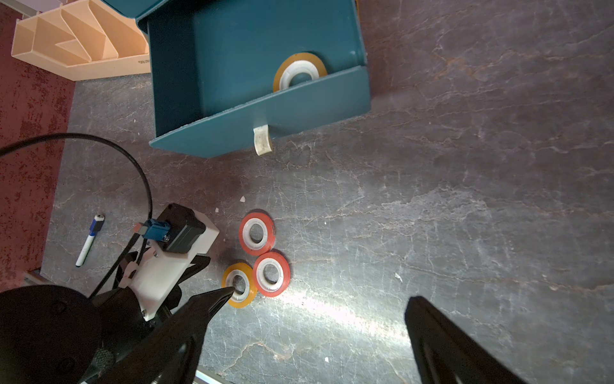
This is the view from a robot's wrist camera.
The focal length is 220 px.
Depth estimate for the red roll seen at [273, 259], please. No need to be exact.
28 cm
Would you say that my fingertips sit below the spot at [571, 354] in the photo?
no
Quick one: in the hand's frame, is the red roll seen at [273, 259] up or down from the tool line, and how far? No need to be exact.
down by 12 cm
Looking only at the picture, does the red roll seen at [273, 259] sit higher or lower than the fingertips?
higher
